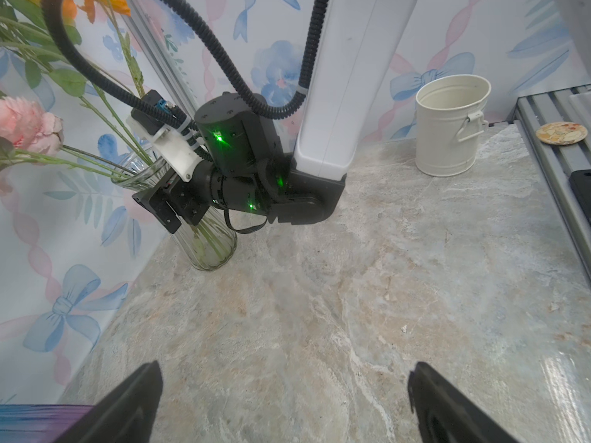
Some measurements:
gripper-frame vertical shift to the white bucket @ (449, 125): Up 42 mm.
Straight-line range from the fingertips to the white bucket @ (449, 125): 418 mm.
